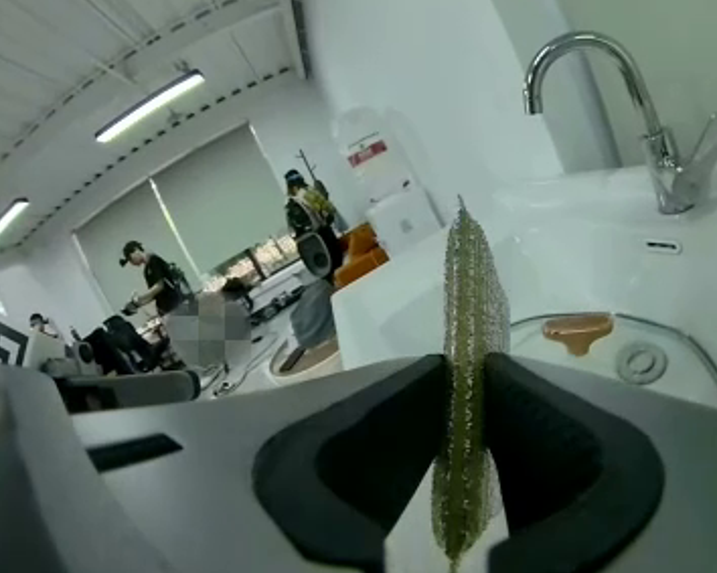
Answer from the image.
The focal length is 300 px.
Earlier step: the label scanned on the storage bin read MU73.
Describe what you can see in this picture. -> Your gripper is holding a thin, greenish, mesh-textured item beside a white sink with a metal faucet, while people wearing caps stand in a white room with large window blinds behind.
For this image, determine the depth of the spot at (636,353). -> 28.9 cm
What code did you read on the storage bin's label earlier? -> The storage bin's label read MU73.
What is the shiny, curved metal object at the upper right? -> It is a faucet mounted on a white sink.
